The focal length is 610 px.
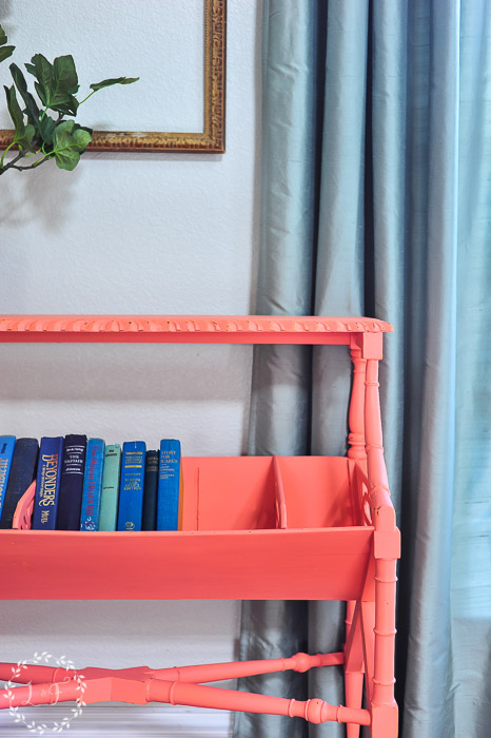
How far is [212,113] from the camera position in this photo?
3.99 ft

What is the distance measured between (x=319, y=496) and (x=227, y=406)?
0.28 meters

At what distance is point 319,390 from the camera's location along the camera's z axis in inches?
46.6

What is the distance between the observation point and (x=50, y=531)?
2.88ft

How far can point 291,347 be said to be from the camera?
3.99ft

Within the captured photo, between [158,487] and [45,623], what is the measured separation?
54 cm

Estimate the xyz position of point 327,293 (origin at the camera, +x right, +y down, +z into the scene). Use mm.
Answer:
(155, -143, 1165)

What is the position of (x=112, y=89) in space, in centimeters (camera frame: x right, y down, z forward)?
(-27, -56, 122)

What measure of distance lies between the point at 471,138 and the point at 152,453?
0.86 metres

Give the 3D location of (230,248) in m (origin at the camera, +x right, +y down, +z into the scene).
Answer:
(-0.03, -0.25, 1.27)

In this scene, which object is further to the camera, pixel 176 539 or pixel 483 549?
pixel 483 549

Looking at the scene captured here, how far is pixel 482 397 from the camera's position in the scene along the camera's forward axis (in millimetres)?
1231

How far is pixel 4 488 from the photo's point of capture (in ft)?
3.29

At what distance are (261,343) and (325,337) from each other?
11 centimetres

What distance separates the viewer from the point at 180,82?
1225mm

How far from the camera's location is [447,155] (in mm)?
1122

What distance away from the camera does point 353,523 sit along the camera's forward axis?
1134 millimetres

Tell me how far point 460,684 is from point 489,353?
0.67 metres

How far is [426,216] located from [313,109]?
30cm

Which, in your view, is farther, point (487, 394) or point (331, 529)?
point (487, 394)

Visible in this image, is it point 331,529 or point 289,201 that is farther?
point 289,201
